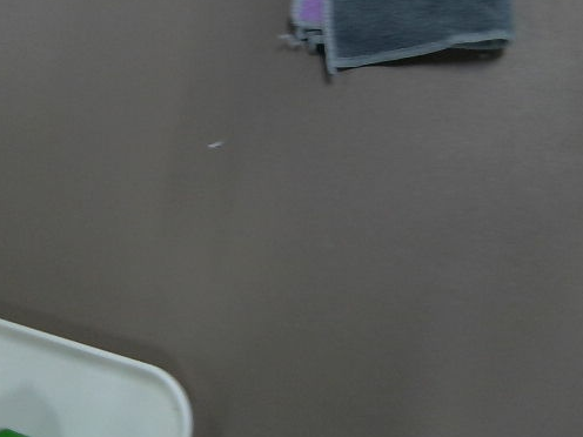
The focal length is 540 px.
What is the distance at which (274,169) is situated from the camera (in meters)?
0.328

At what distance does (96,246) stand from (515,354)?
250 mm

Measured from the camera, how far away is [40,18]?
1.219 ft

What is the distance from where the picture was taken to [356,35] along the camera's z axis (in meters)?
0.326

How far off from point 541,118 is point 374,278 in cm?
13.3

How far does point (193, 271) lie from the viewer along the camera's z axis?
1.066 ft

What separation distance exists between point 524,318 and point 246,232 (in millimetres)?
162

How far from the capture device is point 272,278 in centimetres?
31.8

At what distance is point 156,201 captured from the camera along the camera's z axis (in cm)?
33.6

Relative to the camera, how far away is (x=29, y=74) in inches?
14.36

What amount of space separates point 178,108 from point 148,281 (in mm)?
110

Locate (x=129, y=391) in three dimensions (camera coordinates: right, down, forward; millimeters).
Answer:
(-93, 100, 316)

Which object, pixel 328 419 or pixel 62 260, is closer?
pixel 328 419

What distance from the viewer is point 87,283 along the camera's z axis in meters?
0.333

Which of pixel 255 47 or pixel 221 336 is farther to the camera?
pixel 255 47

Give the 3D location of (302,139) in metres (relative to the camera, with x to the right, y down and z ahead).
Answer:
(0.007, -0.048, 0.329)

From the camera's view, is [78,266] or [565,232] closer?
[565,232]

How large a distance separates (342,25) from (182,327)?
205 mm

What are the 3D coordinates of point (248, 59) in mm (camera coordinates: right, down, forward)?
(-27, -101, 343)

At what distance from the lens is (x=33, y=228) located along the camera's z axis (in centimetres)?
34.5

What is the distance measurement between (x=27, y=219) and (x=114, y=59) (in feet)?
0.387
